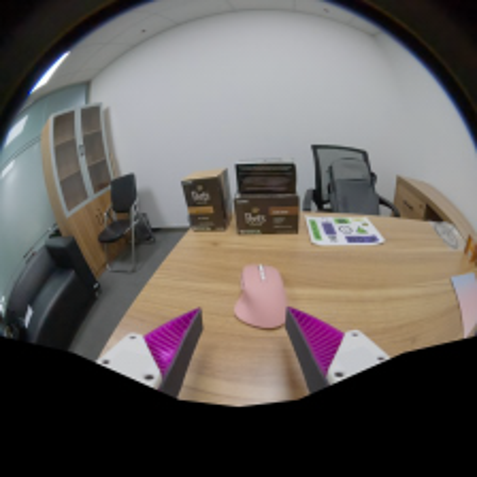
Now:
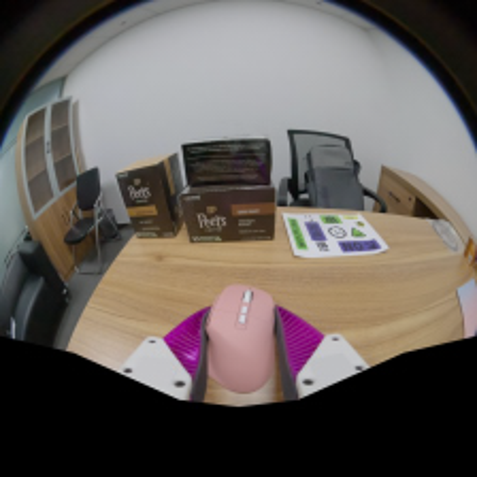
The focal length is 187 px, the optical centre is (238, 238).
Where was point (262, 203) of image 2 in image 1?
[290, 206]
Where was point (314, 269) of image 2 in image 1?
[325, 252]
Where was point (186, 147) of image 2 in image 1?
[238, 166]
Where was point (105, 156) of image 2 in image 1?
[140, 163]
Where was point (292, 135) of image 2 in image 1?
[316, 149]
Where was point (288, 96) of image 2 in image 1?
[311, 112]
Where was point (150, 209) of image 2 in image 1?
[208, 209]
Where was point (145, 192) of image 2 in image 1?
[206, 196]
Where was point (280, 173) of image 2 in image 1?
[305, 185]
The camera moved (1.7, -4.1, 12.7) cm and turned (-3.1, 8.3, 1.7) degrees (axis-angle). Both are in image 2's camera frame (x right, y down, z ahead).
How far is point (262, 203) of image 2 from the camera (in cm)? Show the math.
Same point in image 1: (290, 206)
Lens distortion: small
With the camera's turn undone = (290, 206) rotated by (3.1, -8.3, -1.7) degrees = (261, 195)
Parallax in y = 195 − 203 = -8 px, too small to triangulate
Depth ≈ 28.1 cm
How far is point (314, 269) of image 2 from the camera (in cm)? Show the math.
Same point in image 1: (325, 252)
Lens distortion: too large to triangulate
Depth ≈ 25.9 cm
